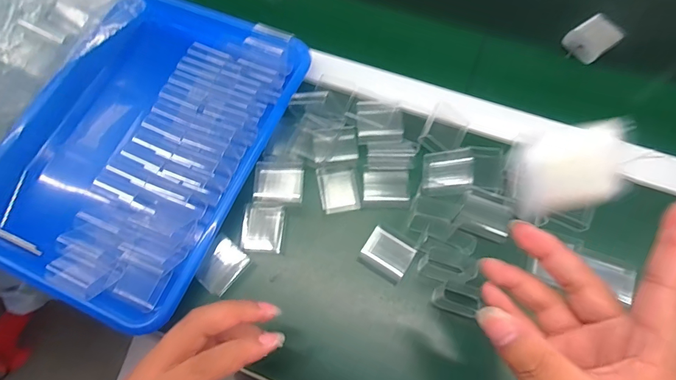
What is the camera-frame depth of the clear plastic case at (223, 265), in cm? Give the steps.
Edge pixels: (237, 245), (203, 286)
Real size parallel to the image plane ≈ 5.0 cm
Size in pixels = sqrt((237 - 203)^2 + (286 - 245)^2) = 53 px
Focal length ≈ 390 px
Distance = focal length * real size / size in pixels = 390 * 5.0 / 53 = 36.8 cm
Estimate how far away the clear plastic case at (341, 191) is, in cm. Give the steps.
Edge pixels: (336, 167), (336, 213)
Real size parallel to the image plane ≈ 4.5 cm
Size in pixels = 213 - 167 = 46 px
Distance = focal length * real size / size in pixels = 390 * 4.5 / 46 = 38.2 cm
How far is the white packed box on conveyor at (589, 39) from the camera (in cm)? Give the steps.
Edge pixels: (569, 55), (613, 22)
Real size parallel to the image plane ≈ 6.3 cm
Size in pixels = sqrt((613 - 569)^2 + (55 - 22)^2) = 55 px
Distance = focal length * real size / size in pixels = 390 * 6.3 / 55 = 44.7 cm
